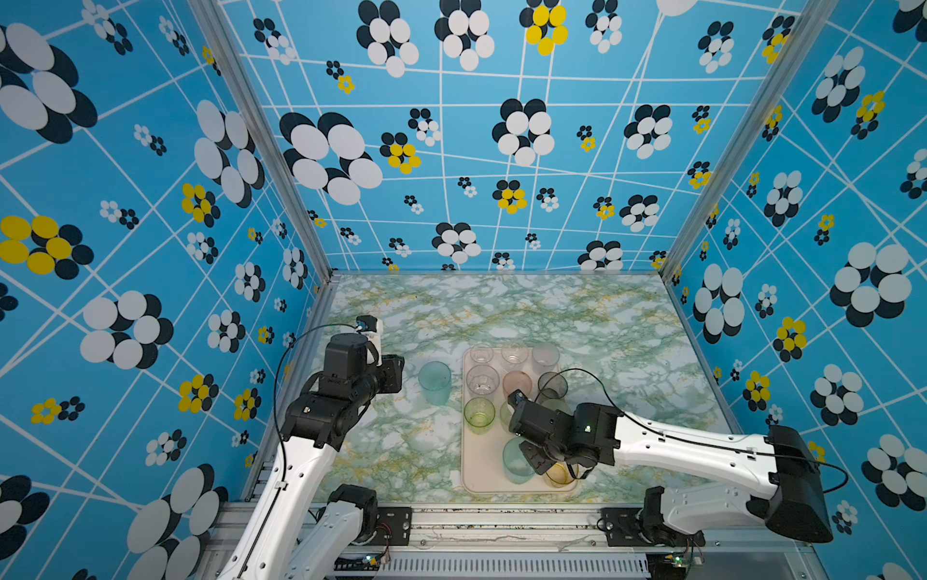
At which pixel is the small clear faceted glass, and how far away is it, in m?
(513, 354), 0.881 m
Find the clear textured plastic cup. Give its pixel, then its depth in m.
(541, 354), 0.937 m
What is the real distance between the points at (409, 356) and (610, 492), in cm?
60.6
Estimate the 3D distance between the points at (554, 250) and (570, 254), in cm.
6.3
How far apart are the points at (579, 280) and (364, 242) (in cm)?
73.6
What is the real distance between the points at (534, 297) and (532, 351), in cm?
27.0
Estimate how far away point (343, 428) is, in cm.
49.7
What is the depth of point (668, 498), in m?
0.64
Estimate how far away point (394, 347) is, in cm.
104.3
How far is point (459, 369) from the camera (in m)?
0.99
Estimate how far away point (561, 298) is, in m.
1.16
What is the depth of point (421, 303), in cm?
115.2
